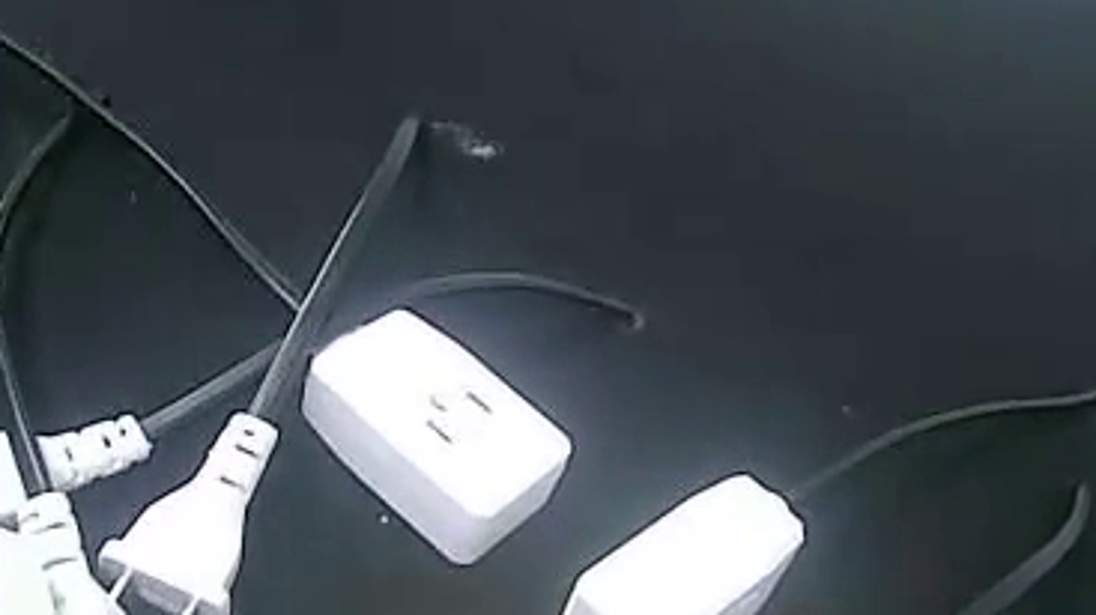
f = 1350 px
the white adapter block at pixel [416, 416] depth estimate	0.258 meters
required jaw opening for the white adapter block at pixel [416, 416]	0.033 meters
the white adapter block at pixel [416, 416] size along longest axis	0.050 meters
